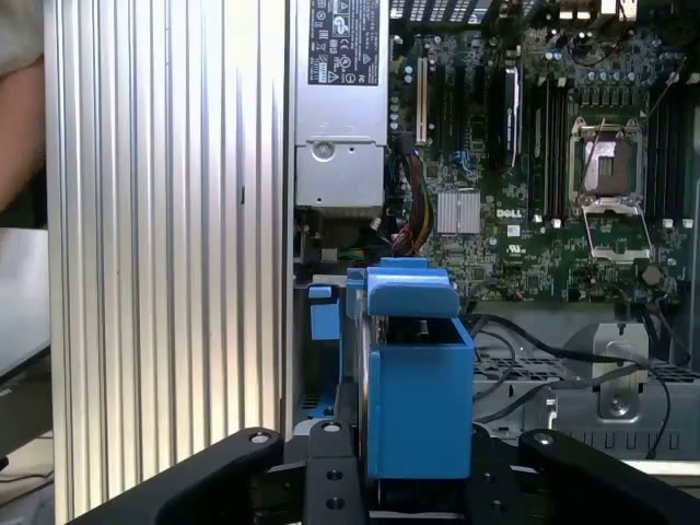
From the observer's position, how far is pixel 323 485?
0.289 feet

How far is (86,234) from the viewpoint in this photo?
0.47 meters

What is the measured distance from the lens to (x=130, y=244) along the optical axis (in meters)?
0.47

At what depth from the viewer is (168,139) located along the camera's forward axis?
18.35 inches

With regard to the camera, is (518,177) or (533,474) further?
(518,177)

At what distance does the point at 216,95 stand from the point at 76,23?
0.17 metres

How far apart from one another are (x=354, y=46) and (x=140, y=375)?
393 mm

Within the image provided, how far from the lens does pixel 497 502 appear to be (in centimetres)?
8.3

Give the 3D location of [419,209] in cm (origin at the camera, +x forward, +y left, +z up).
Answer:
(38.6, -6.2, 5.2)

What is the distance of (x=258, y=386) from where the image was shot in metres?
0.47

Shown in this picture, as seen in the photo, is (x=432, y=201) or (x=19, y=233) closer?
(x=432, y=201)

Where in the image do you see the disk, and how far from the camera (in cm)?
(413, 372), 9.3 cm

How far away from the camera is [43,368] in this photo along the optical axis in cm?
52.7

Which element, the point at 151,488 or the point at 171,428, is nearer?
the point at 151,488

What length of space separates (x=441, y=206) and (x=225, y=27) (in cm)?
30.3

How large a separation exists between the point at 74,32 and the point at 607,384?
63.9 centimetres

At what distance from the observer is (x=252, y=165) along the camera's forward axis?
47.0 centimetres

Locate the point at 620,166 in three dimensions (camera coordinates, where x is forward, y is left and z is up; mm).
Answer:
(453, -286, 107)
